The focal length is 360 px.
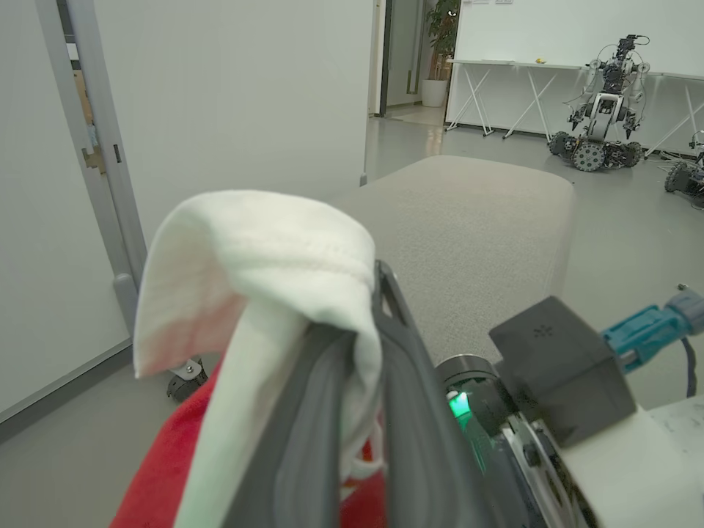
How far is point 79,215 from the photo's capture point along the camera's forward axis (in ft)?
2.133

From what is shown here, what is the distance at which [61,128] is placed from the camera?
58.3 cm

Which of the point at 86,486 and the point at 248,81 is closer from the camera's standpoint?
the point at 86,486

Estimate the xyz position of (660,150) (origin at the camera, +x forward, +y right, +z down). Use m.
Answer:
(2.748, 2.446, -0.898)

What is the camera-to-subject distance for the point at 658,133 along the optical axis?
2.691 metres

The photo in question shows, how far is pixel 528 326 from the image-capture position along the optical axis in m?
0.116

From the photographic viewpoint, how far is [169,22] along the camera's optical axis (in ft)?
2.196

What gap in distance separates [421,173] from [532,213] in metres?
0.333

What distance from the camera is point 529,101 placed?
3.127 m

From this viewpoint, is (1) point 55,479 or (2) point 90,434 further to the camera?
(2) point 90,434

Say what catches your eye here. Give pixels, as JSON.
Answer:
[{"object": "cloth", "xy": [263, 242]}]

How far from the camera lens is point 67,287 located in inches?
26.33

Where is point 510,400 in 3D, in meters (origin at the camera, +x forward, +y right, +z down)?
(0.117, 0.051, 0.044)

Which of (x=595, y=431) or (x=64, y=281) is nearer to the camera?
(x=595, y=431)

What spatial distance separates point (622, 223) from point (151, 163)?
200.2cm

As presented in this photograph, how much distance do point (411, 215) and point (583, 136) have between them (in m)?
2.627

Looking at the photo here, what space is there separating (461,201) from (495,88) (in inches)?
116.71

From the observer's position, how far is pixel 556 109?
3.018 m
